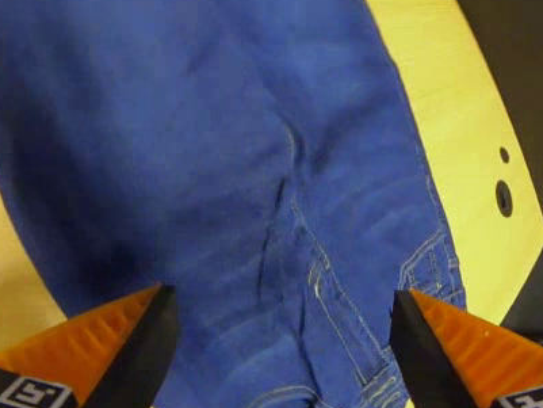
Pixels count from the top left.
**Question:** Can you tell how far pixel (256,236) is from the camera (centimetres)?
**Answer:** 26.4 centimetres

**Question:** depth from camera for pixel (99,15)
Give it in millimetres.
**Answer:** 225 millimetres

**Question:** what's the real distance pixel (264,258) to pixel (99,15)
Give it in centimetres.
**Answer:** 19.6 centimetres

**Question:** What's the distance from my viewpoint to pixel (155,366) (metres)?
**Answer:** 0.130 metres

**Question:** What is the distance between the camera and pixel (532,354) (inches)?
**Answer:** 3.9 inches

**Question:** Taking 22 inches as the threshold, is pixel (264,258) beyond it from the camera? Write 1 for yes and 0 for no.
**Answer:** 0

